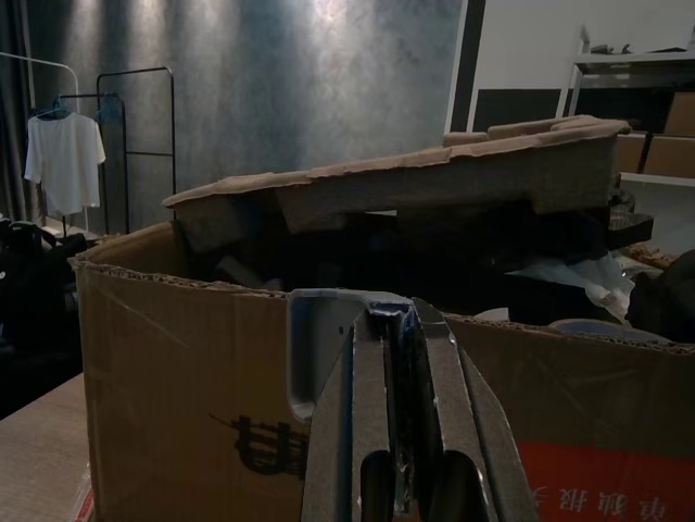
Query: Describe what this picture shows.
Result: A gripper is in front of an open cardboard box holding assorted items, with a clothes rack and shelves in the room behind it.
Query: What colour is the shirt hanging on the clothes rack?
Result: White
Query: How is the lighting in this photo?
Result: The scene is dim, with the inside of the box in deep shadow and some soft light falling on the back wall.
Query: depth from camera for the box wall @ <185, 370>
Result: 237 mm
